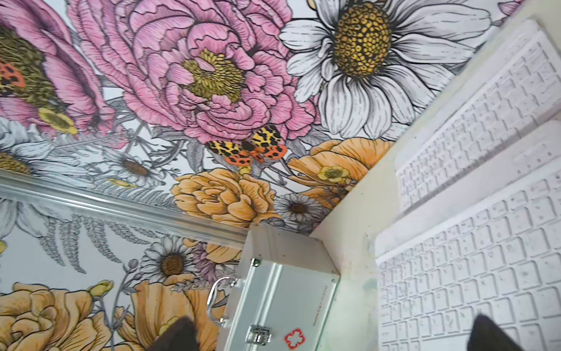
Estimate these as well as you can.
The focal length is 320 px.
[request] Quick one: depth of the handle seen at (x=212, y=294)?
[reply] Depth: 32.6 in.
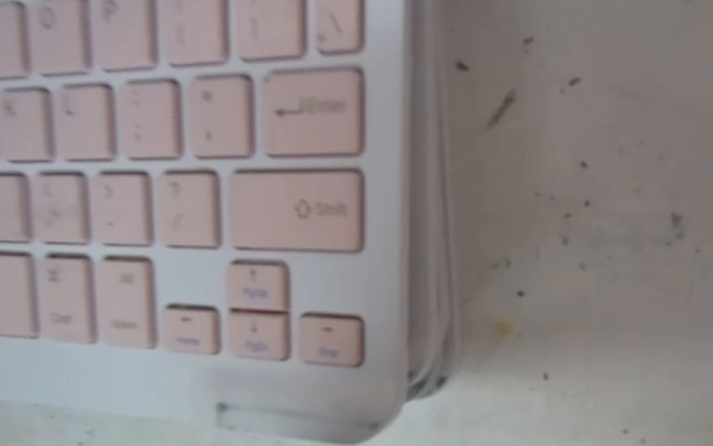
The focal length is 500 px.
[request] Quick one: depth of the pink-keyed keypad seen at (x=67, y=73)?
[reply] Depth: 5.4 in.
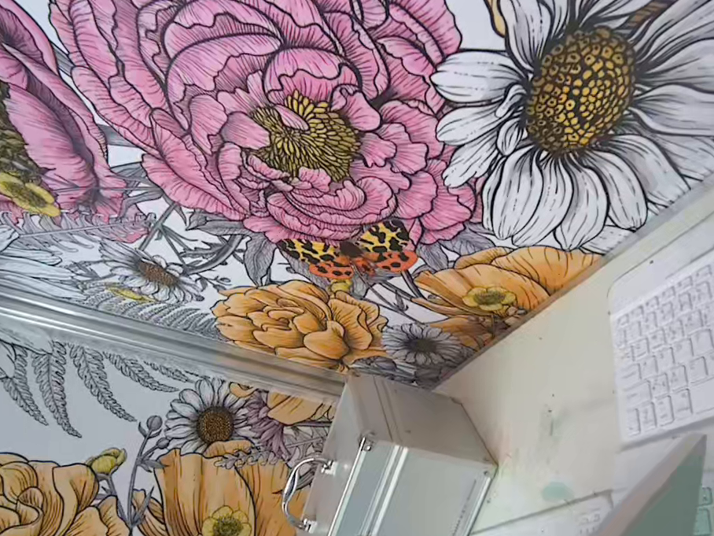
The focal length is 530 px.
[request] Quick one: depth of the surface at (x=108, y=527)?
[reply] Depth: 28.4 in.
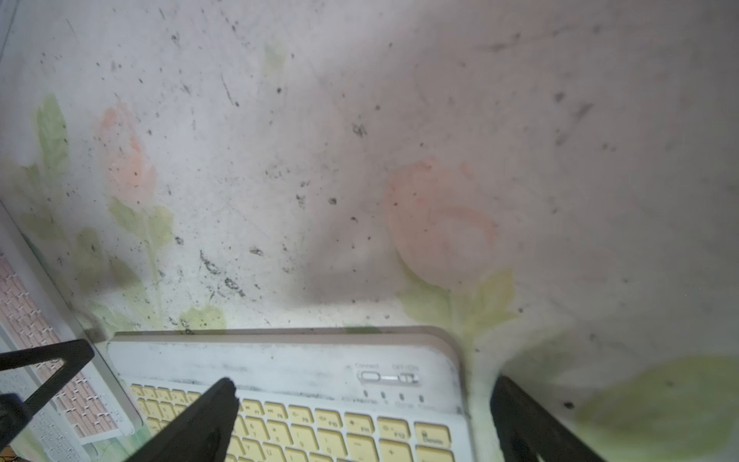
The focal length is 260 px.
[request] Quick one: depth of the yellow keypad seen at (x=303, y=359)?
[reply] Depth: 4.9 in.
